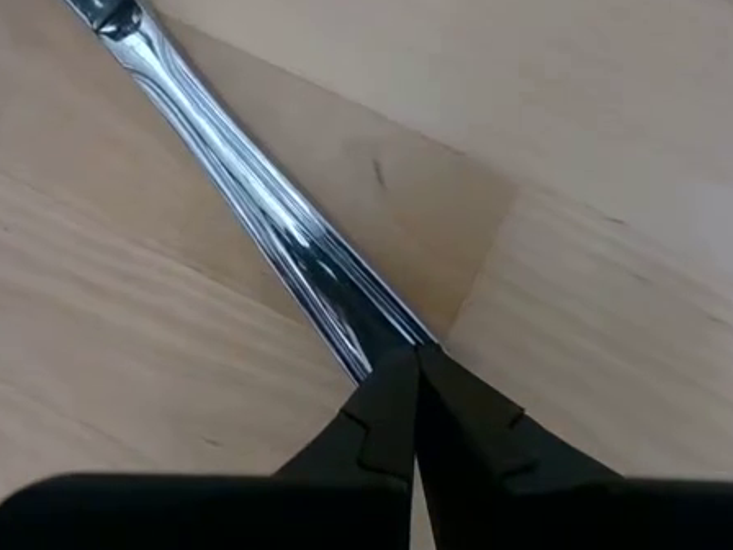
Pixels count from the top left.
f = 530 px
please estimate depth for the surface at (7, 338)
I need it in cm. About 11.5 centimetres.
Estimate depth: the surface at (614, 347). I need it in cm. About 10.4 centimetres.
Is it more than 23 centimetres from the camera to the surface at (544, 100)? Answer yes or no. No.
